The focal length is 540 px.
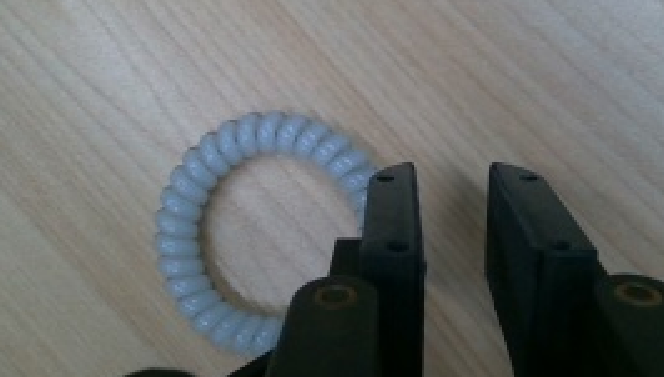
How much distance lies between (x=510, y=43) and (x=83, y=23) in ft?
0.312

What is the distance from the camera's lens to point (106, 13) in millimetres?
128

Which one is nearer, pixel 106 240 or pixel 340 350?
pixel 340 350

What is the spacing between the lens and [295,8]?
0.389 feet

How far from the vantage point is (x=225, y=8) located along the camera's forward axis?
0.122 metres

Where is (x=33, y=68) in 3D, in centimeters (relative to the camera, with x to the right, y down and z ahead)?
(-6.7, -2.8, 13.3)

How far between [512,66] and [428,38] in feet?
0.062

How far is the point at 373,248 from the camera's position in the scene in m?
0.072

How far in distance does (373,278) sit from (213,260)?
0.208ft

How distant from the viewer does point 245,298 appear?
0.412 feet

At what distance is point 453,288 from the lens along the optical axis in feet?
0.379

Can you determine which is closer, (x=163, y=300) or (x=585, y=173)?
(x=585, y=173)

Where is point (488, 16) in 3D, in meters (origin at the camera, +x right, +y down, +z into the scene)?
(0.033, -0.036, 0.110)

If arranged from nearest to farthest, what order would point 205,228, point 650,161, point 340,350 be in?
point 340,350, point 650,161, point 205,228

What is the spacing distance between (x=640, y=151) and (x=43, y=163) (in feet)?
0.434

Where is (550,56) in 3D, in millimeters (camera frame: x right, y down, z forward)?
(46, -28, 108)

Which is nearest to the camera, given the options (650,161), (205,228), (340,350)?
(340,350)

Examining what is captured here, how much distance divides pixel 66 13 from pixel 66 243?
5.2 centimetres

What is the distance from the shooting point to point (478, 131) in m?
0.112

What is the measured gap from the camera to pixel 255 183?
0.123 m

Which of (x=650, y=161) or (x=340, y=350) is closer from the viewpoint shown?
(x=340, y=350)

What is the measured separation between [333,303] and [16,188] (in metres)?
0.099

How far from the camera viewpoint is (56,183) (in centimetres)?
13.3
